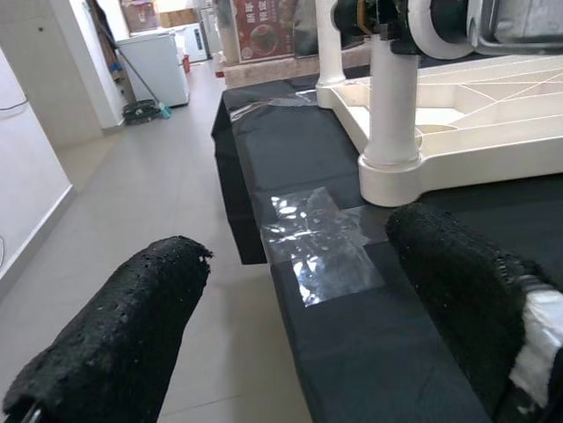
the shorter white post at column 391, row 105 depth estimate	11.3 inches
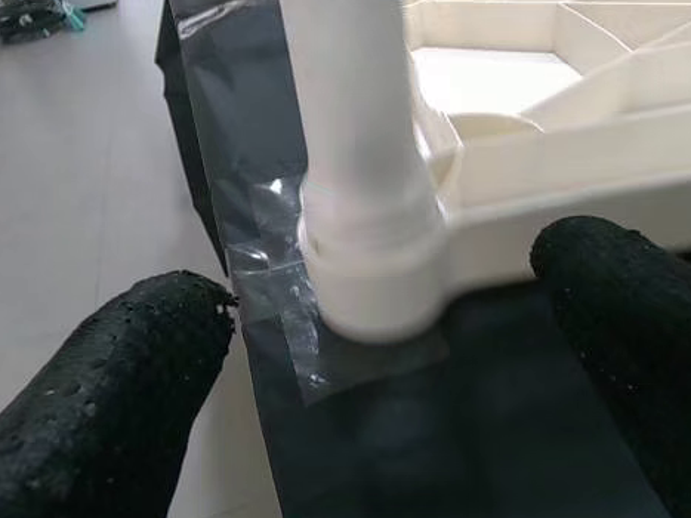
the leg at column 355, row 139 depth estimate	7.4 inches
